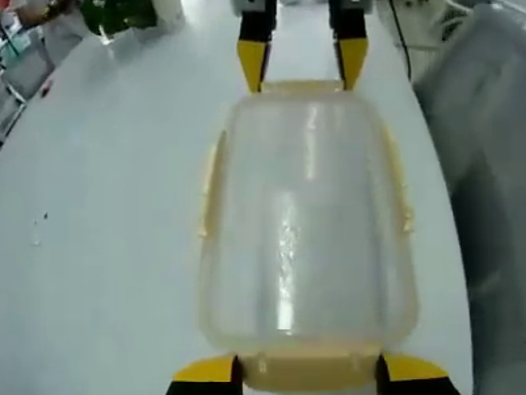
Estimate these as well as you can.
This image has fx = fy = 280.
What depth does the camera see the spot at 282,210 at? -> 21.1 cm.
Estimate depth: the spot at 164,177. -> 34.0 cm.
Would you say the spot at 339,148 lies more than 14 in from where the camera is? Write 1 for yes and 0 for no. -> 0
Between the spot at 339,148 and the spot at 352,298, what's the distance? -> 12.0 cm.
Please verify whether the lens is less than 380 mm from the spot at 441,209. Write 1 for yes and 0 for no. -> 1
